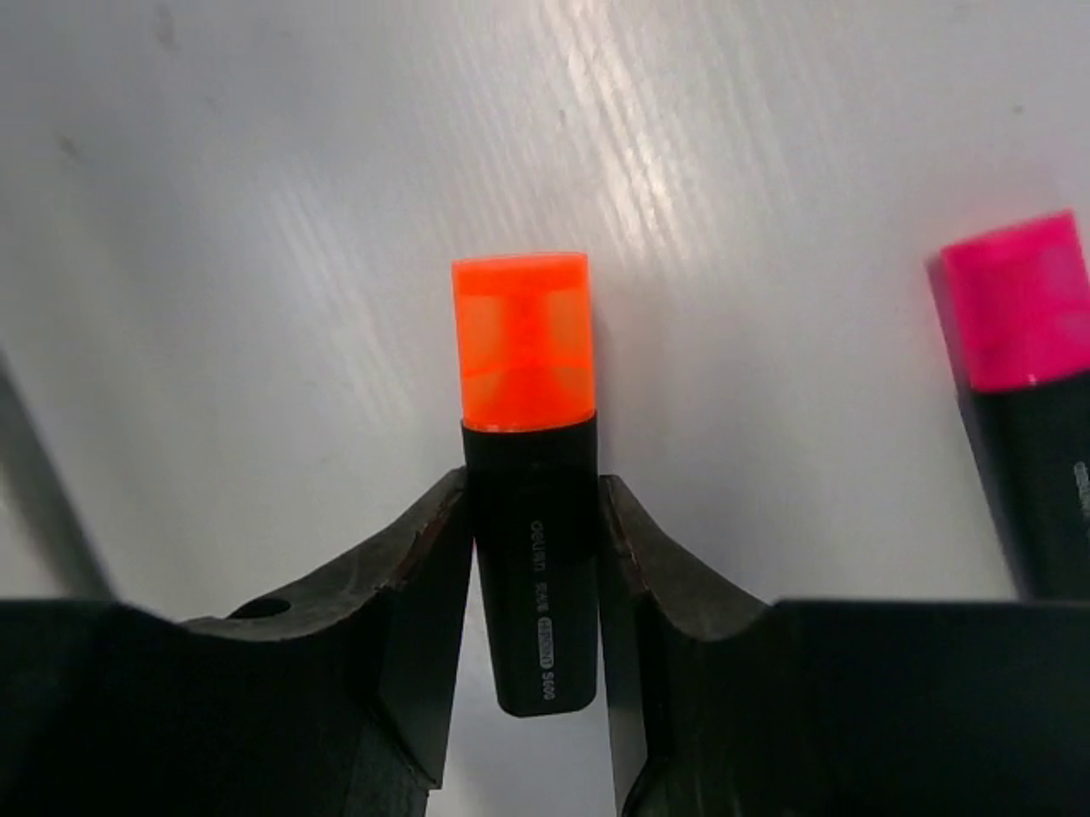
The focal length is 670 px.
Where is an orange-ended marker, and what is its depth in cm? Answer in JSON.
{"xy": [520, 305], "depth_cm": 12.2}
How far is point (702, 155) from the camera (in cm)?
15.2
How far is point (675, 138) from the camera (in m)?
0.152
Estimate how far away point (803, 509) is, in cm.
16.1
